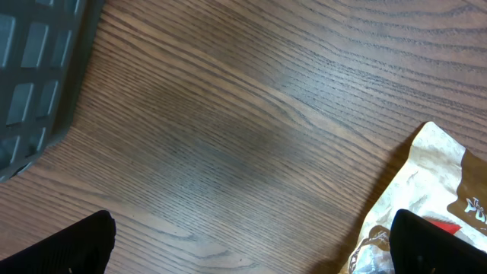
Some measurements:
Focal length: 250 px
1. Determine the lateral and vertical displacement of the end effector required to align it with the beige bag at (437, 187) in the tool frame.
Go 0.154 m right and 0.049 m down.
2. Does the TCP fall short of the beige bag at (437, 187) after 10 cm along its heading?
no
